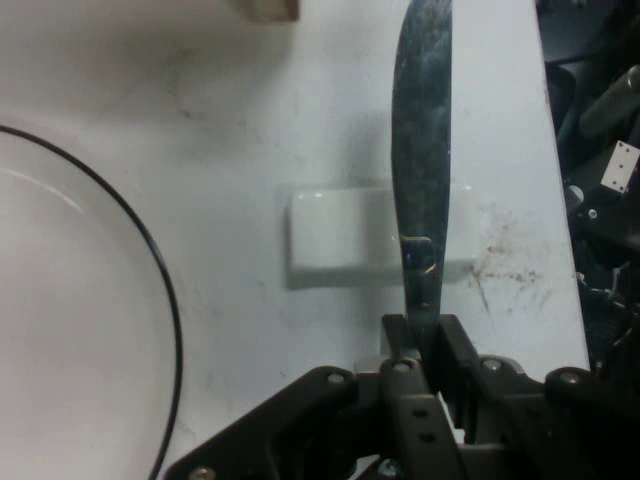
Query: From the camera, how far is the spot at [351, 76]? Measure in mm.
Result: Around 251mm.
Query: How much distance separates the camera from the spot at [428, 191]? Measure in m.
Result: Around 0.169m.
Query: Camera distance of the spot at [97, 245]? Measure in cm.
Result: Around 23.7cm.
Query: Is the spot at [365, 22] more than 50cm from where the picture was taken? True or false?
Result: False.
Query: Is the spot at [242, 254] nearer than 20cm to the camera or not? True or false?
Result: False.
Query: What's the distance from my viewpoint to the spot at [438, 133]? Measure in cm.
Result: Around 16.5cm.
